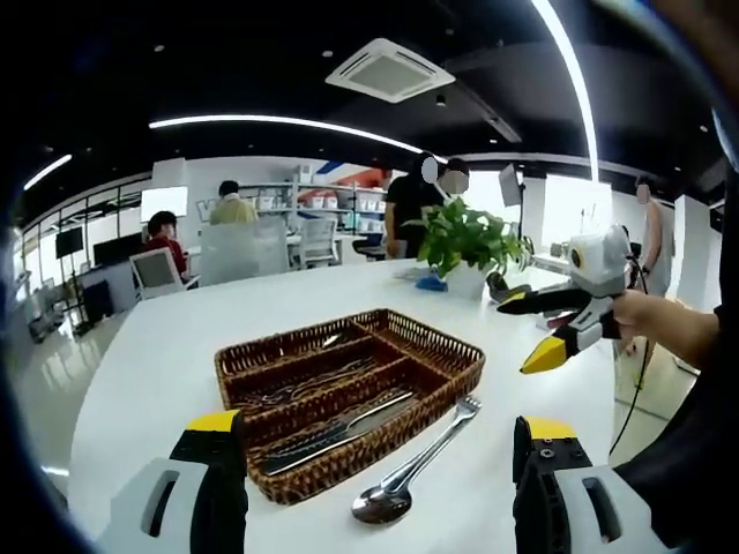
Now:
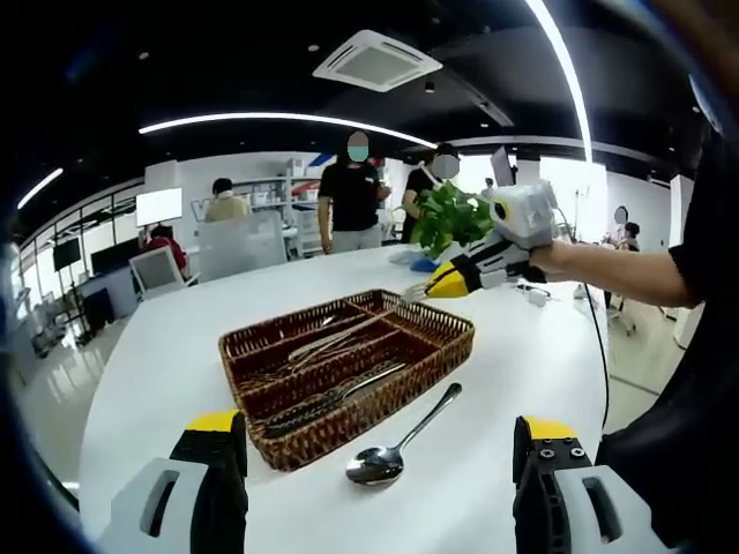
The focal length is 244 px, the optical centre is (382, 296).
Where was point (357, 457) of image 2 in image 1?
[362, 496]
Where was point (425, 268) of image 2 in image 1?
[432, 286]
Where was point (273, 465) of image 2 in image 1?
[271, 498]
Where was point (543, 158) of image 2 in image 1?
[549, 176]
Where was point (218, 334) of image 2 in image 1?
[215, 348]
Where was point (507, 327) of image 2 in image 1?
[515, 353]
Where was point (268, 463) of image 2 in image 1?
[266, 496]
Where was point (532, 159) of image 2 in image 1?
[539, 177]
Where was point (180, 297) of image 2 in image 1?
[178, 300]
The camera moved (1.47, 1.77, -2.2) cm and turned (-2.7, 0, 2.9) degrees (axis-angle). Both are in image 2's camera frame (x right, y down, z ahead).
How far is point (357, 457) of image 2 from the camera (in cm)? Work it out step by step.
Same point in image 1: (362, 496)
Lens distortion: too large to triangulate
Depth by eye ≈ 19.2 cm
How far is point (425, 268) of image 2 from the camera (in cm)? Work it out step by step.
Same point in image 1: (432, 286)
Lens distortion: small
With the camera's turn undone = (432, 286) rotated by (2.7, 0, -2.9) degrees = (431, 272)
Parallax in x = 431 - 425 = 6 px, too small to triangulate
Depth by eye ≈ 91.4 cm
